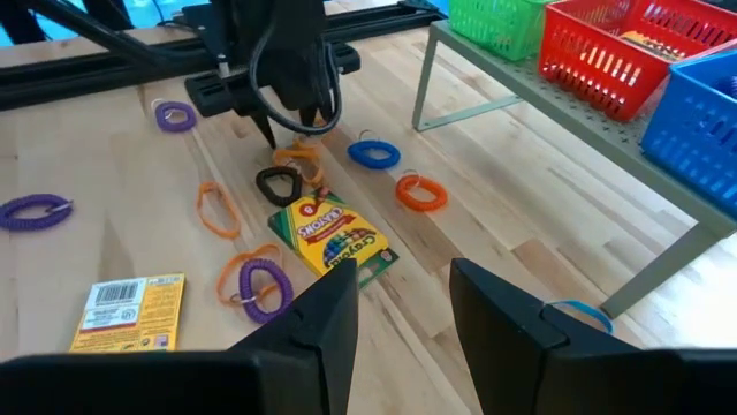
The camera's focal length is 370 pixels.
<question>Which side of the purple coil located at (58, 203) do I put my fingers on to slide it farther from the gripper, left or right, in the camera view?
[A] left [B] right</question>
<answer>[B] right</answer>
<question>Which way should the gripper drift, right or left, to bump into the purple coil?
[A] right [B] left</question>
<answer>[B] left</answer>
